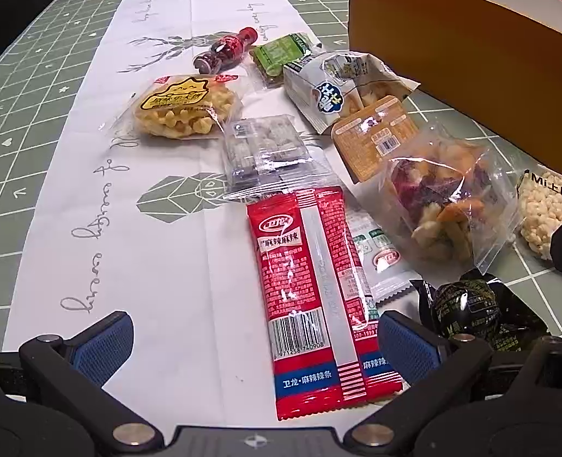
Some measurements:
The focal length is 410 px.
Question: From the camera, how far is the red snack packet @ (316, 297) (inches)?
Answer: roughly 8.5 inches

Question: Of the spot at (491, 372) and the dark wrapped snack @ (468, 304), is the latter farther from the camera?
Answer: yes

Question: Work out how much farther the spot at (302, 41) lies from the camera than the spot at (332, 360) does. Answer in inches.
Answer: roughly 7.7 inches

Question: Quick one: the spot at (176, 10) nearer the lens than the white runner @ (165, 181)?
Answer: no

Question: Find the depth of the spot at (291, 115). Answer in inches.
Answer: roughly 13.2 inches

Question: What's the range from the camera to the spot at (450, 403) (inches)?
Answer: roughly 2.9 inches

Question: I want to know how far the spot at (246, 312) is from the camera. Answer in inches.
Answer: roughly 9.0 inches

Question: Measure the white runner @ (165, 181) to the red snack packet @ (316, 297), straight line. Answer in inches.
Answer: roughly 6.2 inches

